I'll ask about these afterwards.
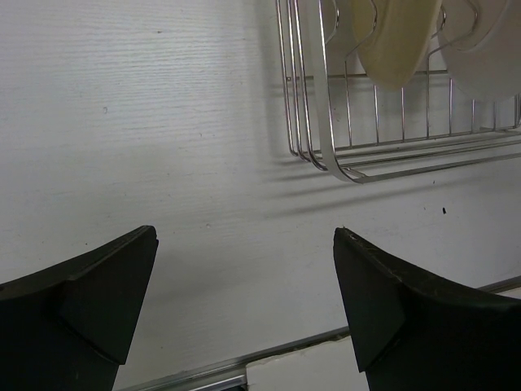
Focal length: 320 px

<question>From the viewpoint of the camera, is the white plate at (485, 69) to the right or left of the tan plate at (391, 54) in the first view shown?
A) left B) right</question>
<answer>B</answer>
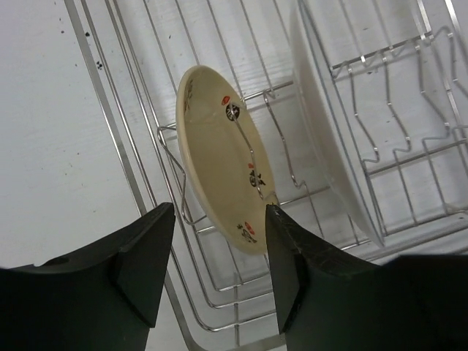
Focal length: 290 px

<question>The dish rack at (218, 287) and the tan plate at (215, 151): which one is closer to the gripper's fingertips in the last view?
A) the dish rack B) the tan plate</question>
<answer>B</answer>
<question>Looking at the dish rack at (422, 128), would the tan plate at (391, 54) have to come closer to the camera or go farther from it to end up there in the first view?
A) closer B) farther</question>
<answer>B</answer>
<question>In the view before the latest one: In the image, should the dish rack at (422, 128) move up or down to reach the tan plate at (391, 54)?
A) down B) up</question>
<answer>B</answer>
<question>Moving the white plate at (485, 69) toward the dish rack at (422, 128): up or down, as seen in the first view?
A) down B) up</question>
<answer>A</answer>
